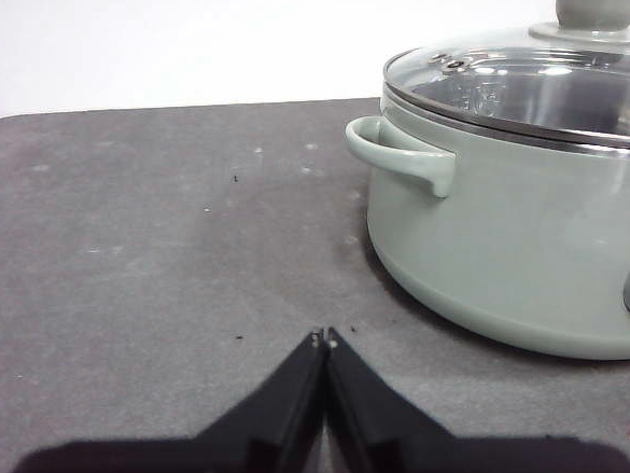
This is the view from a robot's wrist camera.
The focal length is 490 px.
Does pixel 411,114 lie farther from the camera than pixel 151,220?
a: Yes
b: No
b: No
the camera and the steamer located at 509,246 less than 0.1 m apart?
a: No
b: Yes
a: No
What distance is pixel 421,101 from the camera at?
a: 0.128 m
b: 0.263 m
b: 0.263 m
State how much farther from the camera pixel 333,42 is than pixel 295,391.
a: 0.430 m
b: 0.282 m
c: 0.655 m
c: 0.655 m
Is pixel 178,135 nearer than 1 m to the camera or not?
a: No
b: Yes
b: Yes
How much is the distance from pixel 411,114 to the steamer located at 509,246?
a: 0.088 m
b: 0.149 m
a: 0.088 m
I'd like the distance from the camera to pixel 363,134.
a: 0.422 m
b: 0.291 m
c: 0.200 m
d: 0.138 m
b: 0.291 m
